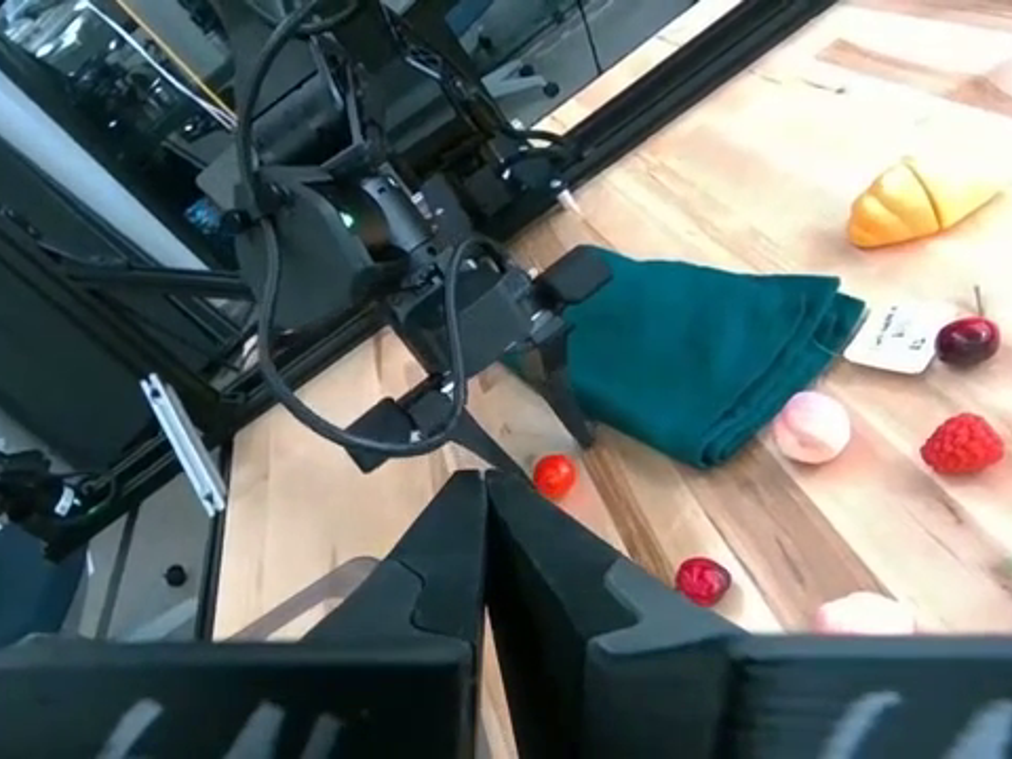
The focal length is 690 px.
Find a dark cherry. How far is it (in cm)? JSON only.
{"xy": [970, 336], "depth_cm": 30.6}
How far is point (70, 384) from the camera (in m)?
2.94
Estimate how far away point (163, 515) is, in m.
2.66
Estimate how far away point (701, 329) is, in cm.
41.5
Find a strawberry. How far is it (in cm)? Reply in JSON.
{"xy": [962, 450], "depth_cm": 28.0}
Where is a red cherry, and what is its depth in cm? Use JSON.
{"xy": [703, 580], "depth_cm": 31.0}
